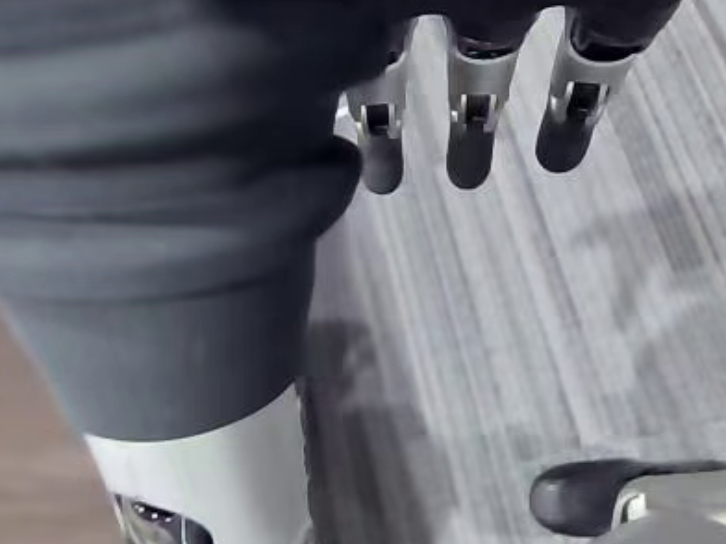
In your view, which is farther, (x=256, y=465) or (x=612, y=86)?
(x=612, y=86)

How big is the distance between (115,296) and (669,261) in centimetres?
60.3

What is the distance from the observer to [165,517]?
0.073 m

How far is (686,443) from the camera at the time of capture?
0.505m

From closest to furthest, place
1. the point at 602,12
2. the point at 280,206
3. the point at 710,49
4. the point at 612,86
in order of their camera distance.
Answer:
the point at 280,206, the point at 602,12, the point at 612,86, the point at 710,49

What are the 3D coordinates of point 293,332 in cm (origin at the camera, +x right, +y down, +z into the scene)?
(-0.9, 0.7, 6.9)

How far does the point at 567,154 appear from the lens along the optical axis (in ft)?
0.586

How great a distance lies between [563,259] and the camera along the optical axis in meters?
0.601

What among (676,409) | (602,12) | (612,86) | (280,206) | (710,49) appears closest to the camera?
(280,206)

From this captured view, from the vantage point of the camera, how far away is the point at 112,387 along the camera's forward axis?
0.203 ft

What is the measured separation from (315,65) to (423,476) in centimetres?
59.5

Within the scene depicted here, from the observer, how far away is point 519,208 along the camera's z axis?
0.638 meters

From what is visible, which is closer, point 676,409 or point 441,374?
point 676,409

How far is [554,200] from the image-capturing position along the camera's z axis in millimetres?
624

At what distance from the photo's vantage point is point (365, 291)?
686mm

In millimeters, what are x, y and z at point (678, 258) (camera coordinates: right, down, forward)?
(318, -14, 556)

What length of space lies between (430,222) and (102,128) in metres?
0.641

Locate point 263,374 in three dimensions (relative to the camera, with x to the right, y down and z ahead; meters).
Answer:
(-0.012, 0.012, 0.067)

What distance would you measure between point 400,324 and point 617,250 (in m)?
0.249

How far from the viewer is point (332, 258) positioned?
2.356 ft

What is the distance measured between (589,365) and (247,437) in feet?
1.811

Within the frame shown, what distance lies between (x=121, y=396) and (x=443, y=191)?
64.4cm

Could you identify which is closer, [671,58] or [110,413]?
[110,413]
